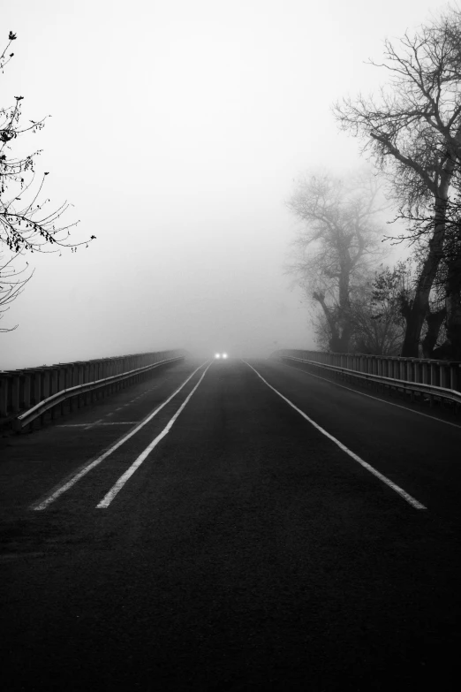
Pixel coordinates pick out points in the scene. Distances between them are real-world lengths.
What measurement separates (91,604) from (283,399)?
18798 mm

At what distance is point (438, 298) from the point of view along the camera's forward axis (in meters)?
29.2

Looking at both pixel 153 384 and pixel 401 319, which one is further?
pixel 401 319

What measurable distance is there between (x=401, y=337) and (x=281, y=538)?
3951cm

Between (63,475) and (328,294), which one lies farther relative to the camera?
(328,294)

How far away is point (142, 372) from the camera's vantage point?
3634 centimetres

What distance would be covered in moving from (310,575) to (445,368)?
16697 mm

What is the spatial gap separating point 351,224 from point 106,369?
3045cm

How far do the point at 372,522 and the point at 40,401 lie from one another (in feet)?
40.4

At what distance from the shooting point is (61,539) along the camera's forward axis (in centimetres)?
690

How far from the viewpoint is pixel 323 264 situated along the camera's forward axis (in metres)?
52.6

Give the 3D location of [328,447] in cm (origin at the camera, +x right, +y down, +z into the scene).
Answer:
(195, 201, 1282)

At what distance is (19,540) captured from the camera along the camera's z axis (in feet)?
22.6

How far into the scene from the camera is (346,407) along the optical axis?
2064cm

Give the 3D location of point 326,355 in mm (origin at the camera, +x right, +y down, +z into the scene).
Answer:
(6534, 662, 44188)

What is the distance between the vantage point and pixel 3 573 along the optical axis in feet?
19.3

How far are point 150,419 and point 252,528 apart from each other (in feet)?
35.7

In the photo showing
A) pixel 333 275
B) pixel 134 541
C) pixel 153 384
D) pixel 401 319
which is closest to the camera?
pixel 134 541

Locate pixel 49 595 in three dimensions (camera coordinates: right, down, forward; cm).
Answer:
(-149, 205, 533)

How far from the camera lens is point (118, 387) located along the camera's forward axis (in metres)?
29.5

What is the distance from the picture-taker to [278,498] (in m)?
8.66

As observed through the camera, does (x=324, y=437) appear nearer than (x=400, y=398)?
Yes

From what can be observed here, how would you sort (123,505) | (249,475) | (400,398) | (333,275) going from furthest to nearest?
(333,275) > (400,398) > (249,475) > (123,505)
